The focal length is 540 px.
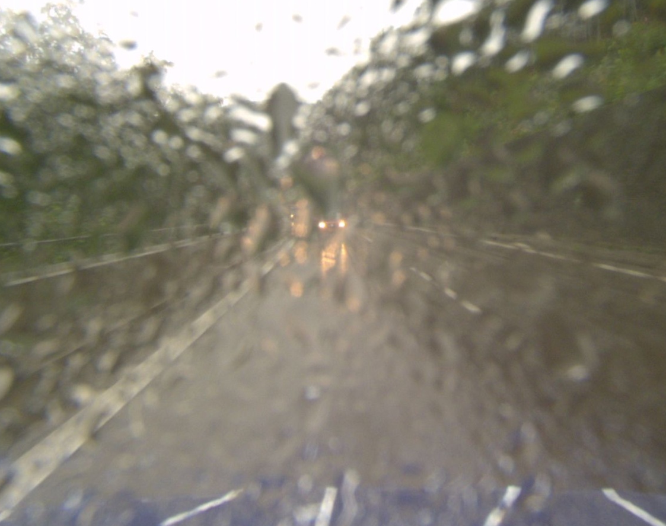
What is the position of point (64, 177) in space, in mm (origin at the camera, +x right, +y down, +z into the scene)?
(-10897, -3495, 21646)

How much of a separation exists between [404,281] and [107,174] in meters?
16.9

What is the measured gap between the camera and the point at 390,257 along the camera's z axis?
18.4 metres

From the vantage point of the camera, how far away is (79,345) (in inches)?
262

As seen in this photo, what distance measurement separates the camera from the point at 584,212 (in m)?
17.1

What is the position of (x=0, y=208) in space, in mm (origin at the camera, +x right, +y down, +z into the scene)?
(-13007, -2166, 20944)

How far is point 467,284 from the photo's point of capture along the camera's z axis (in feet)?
37.8

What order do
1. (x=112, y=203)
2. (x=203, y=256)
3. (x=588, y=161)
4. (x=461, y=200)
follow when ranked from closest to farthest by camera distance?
(x=203, y=256)
(x=588, y=161)
(x=112, y=203)
(x=461, y=200)

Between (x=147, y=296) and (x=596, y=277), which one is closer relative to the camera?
(x=147, y=296)

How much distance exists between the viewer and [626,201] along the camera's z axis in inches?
580

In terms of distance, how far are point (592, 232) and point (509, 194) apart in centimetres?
874

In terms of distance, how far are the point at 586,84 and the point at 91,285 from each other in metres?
37.7

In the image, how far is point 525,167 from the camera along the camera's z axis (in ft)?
76.7

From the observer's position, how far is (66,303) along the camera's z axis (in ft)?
23.4

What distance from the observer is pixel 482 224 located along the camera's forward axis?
27.1 meters

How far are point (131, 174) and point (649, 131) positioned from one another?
19148mm

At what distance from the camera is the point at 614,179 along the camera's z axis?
1565cm

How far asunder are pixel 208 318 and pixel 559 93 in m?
38.1

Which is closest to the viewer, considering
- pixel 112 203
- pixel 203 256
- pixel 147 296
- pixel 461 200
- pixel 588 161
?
pixel 147 296

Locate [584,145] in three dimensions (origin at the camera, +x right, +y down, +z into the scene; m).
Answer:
(8.55, -4.02, 18.13)

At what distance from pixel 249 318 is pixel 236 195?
168 feet

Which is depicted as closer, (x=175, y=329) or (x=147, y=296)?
(x=175, y=329)

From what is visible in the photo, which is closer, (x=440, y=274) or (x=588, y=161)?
(x=440, y=274)
